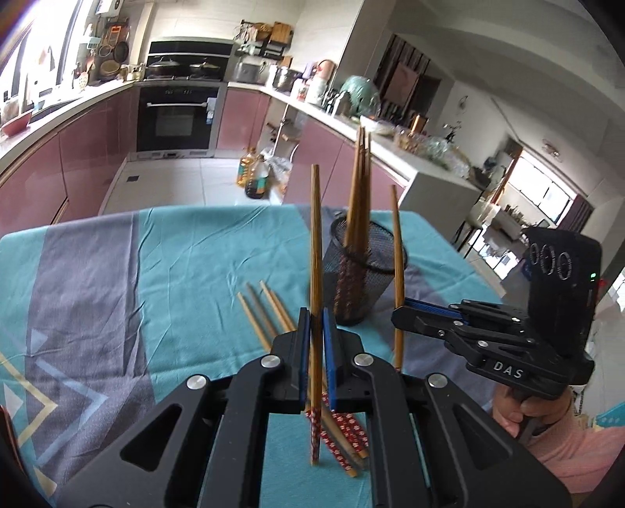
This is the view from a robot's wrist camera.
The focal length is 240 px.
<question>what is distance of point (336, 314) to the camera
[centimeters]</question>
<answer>26 cm</answer>
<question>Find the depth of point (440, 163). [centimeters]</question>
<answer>101 cm</answer>
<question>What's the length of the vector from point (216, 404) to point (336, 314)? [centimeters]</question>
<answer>21 cm</answer>
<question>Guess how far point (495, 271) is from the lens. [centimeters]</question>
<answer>314 cm</answer>
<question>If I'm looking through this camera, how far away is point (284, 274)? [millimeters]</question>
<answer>300 mm</answer>
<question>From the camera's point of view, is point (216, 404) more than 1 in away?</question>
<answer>yes</answer>
